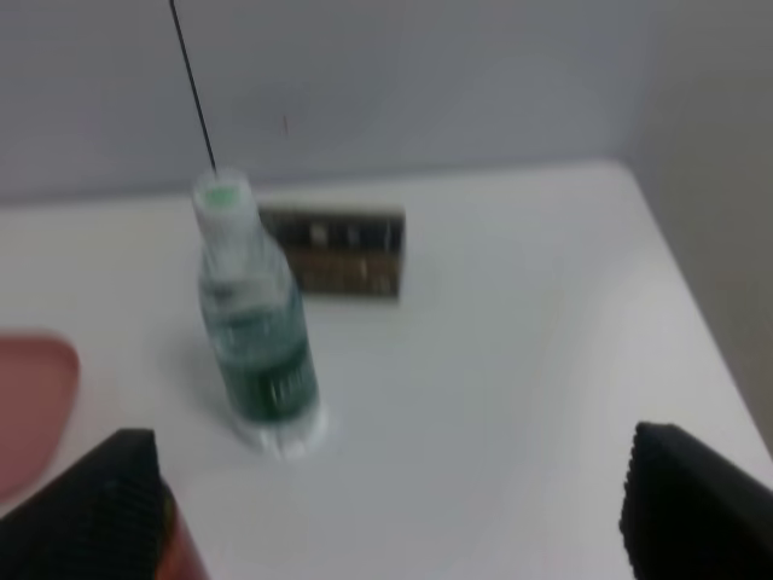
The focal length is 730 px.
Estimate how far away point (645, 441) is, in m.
0.115
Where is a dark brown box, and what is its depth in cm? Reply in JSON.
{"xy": [336, 250], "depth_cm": 56.4}
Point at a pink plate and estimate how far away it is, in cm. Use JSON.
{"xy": [32, 399], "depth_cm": 50.7}
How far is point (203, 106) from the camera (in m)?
0.657
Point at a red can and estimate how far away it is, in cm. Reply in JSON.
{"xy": [182, 550], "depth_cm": 37.3}
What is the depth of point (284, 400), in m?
0.474
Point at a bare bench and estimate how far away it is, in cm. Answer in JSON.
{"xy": [507, 399], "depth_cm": 49.3}
